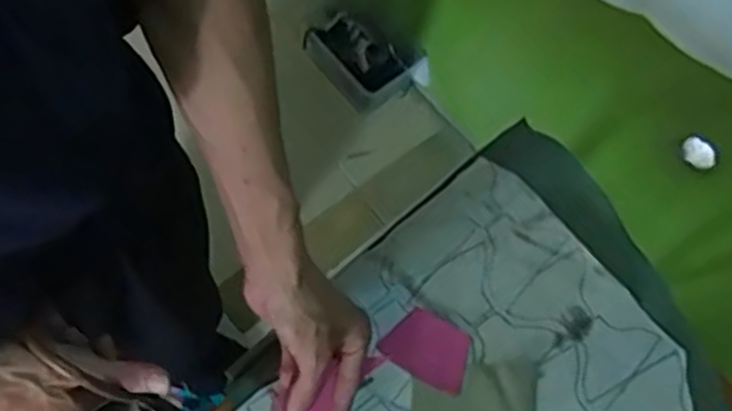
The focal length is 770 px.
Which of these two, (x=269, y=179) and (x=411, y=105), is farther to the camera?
(x=411, y=105)

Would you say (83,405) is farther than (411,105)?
No

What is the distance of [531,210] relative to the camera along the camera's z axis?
74.1 cm

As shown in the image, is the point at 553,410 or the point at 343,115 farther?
the point at 343,115

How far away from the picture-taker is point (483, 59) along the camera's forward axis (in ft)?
4.785

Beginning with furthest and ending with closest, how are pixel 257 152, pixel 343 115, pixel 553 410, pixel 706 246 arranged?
1. pixel 343 115
2. pixel 706 246
3. pixel 553 410
4. pixel 257 152

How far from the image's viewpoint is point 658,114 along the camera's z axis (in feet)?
3.942

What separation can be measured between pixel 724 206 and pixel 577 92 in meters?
0.293

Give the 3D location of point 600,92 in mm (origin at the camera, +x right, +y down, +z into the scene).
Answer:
(365, -176, 1284)

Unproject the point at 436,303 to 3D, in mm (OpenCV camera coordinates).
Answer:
(62, 88, 695)

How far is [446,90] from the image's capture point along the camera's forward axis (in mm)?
1558

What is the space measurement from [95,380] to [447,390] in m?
0.314

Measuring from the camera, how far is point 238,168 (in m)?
0.505

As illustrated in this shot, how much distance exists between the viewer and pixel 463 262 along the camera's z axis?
0.718m

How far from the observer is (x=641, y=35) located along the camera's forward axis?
45.86 inches

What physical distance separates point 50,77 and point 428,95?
4.219ft

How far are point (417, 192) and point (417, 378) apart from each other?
897 mm

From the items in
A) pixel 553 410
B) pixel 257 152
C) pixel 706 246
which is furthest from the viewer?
pixel 706 246

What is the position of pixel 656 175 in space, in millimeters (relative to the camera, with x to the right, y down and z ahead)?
(442, -43, 1253)

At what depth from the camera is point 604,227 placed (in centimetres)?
75.3

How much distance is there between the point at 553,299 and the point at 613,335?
2.38 inches

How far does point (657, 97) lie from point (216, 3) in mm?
900

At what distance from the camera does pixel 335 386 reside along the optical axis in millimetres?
594
